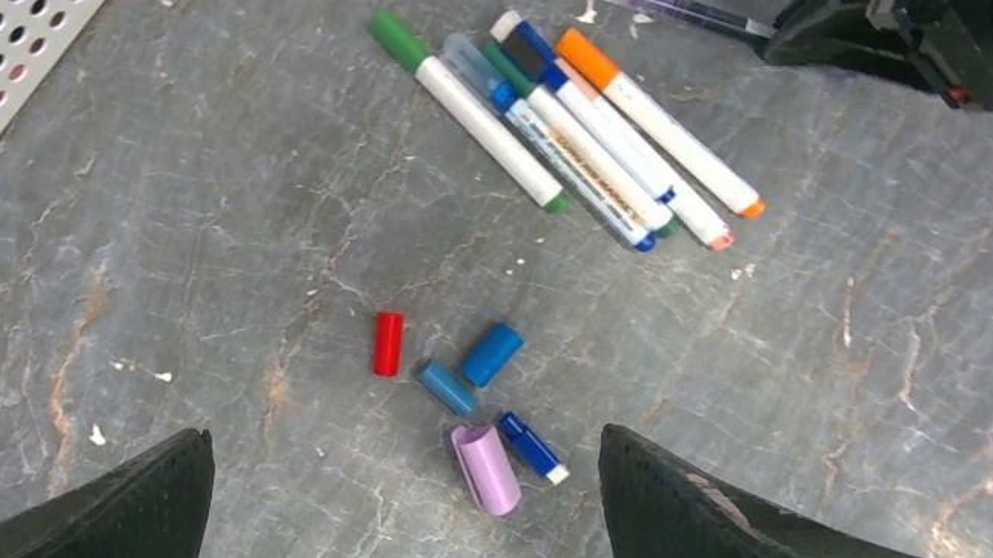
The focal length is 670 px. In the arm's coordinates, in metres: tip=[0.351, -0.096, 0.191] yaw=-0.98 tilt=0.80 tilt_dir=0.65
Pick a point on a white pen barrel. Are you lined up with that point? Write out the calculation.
White pen barrel: at (435, 74)
Going straight down, the gripper lands at: (428, 364)
Offset right in the image ≈ 0.004 m
Offset up in the image ≈ 0.133 m
Image right, in the arm's axes = (cos(yaw), sin(yaw)) = (cos(-0.98), sin(-0.98)) = (0.557, -0.830)
Image up, in the arm's axes = (-sin(yaw), cos(yaw)) = (0.830, 0.557)
Move = offset right × image right + offset up × image up = 0.004 × (0.557, -0.830) + 0.133 × (0.830, 0.557) = (0.113, 0.071) m
New position = tip + move = (0.351, -0.096) + (0.113, 0.071) = (0.464, -0.025) m
Distance to move = √(0.113² + 0.071²) = 0.133 m
Lined up (within 0.02 m)? 0.133 ≥ 0.02, so no
